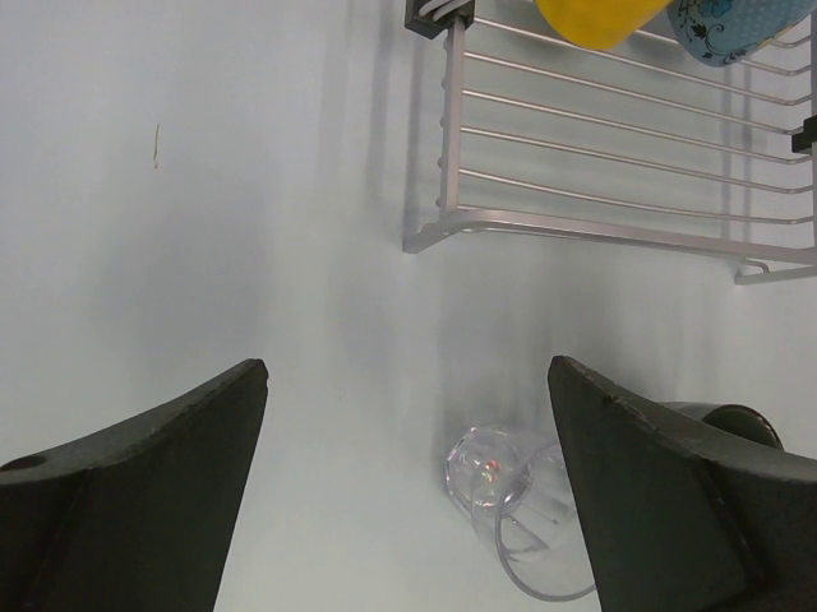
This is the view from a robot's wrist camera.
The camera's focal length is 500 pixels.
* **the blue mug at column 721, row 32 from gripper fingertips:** 34.2 centimetres
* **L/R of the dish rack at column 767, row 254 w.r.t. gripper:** right
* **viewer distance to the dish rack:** 31.3 centimetres
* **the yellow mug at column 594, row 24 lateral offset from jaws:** right by 11.4 centimetres
